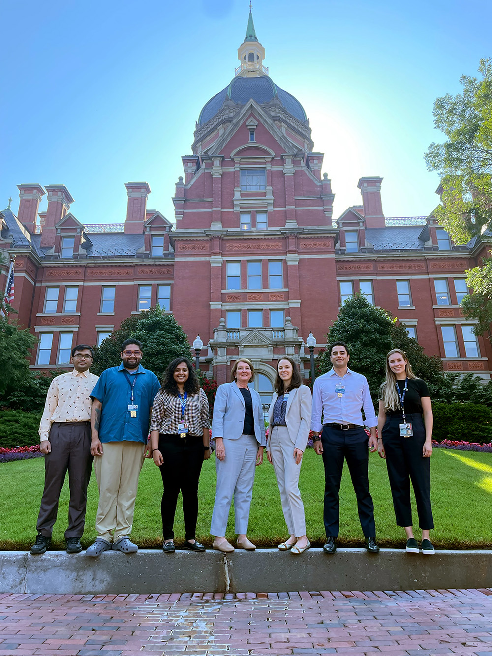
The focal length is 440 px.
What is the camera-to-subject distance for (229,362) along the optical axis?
973 inches

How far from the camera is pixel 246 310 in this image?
1060 inches

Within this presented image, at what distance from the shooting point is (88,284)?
1207 inches

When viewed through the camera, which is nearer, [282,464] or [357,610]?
[357,610]

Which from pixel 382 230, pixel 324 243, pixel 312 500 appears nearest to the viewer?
pixel 312 500

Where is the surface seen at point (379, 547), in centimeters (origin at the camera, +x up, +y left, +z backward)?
(-268, -163, -545)

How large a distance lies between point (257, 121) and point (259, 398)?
29.1 meters

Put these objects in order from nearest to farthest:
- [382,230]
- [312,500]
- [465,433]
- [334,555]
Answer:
[334,555] → [312,500] → [465,433] → [382,230]

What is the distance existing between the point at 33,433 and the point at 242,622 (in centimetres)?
1447

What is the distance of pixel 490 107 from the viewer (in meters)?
16.8

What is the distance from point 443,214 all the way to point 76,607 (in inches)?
795

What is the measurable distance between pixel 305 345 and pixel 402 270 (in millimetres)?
9669

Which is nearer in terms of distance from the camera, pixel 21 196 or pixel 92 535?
pixel 92 535

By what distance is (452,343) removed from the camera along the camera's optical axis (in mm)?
28766

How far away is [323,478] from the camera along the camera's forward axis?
9344 mm

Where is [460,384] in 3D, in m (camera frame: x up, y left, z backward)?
(-3.20, -12.17, -25.28)

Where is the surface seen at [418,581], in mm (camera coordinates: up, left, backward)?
(-2829, -1927, -4973)

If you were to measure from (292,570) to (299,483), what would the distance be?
3824 millimetres

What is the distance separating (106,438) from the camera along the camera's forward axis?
551 cm

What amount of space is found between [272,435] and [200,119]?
124 ft

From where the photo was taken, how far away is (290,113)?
36344mm

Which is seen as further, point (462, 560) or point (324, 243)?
point (324, 243)

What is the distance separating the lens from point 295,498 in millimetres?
5359
